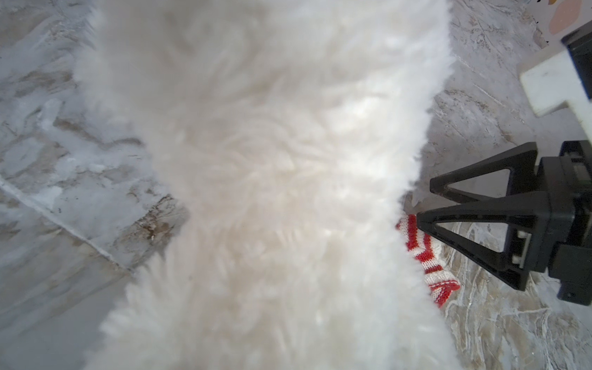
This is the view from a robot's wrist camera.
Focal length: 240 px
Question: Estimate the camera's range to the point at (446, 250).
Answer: about 27.5 centimetres

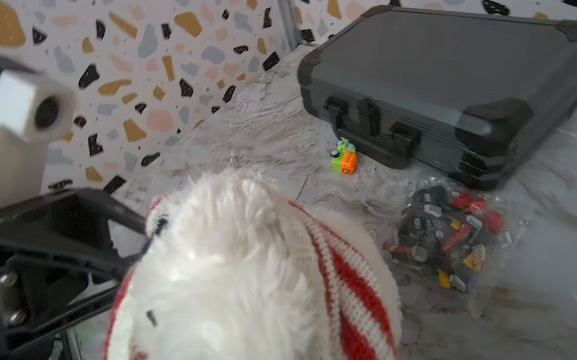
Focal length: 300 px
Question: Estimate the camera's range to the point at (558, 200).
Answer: about 35.4 centimetres

